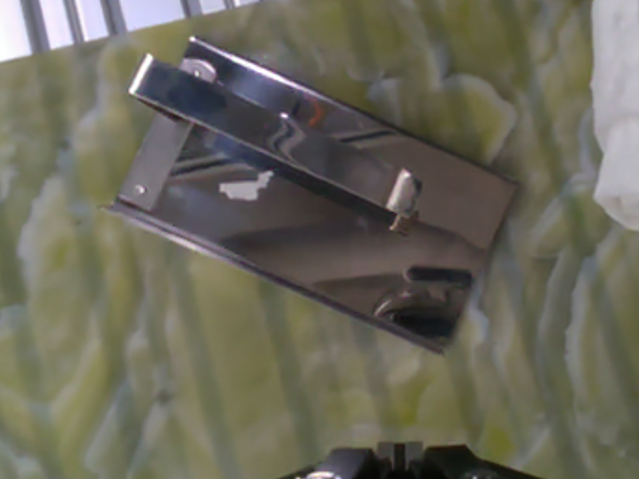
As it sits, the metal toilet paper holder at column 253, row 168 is 8.6 cm tall.
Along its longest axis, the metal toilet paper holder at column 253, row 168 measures 18.0 cm.
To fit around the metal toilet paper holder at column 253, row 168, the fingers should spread 9.6 cm.
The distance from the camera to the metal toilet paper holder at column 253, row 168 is 42.0 cm.
